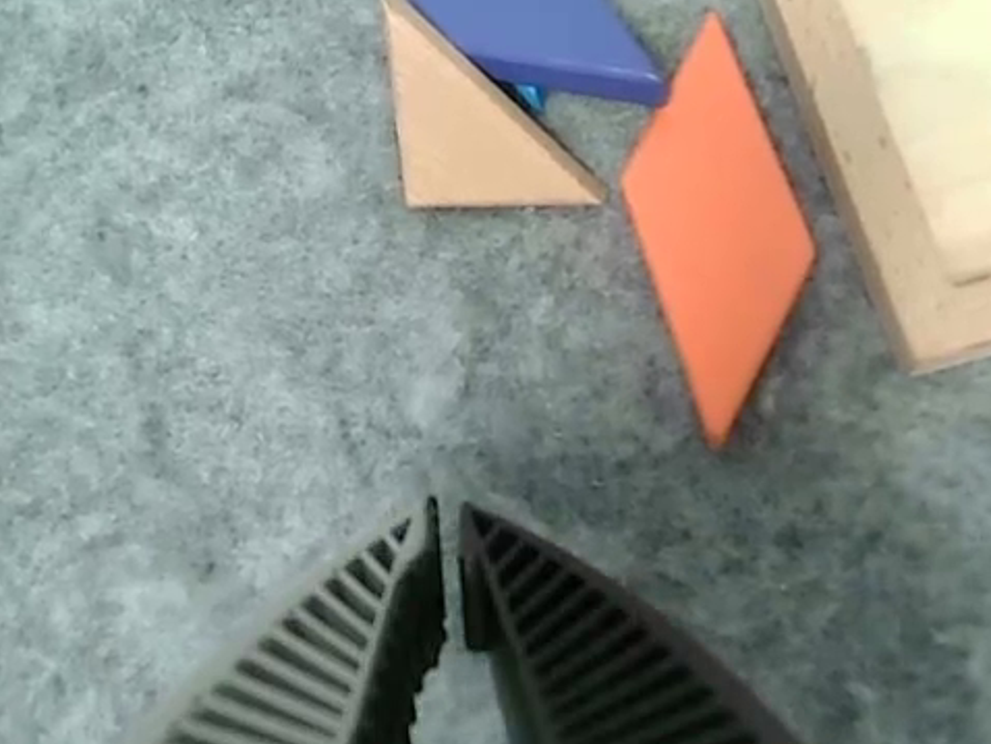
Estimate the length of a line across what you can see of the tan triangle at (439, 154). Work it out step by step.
Real size ≈ 2.2 cm
Edges: (404, 193), (500, 90)
Apparent size = √((500 - 404)² + (193 - 90)²) = 141 px
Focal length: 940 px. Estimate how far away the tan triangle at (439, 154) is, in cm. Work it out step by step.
Depth = focal length × real size / apparent size = 940 × 2.2 / 141 = 14.7 cm
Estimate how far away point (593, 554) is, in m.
0.138
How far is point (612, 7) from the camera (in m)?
0.162
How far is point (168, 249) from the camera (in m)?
0.159
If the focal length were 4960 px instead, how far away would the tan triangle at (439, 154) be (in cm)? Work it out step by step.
Depth = focal length × real size / apparent size = 4960 × 2.2 / 141 = 77.4 cm
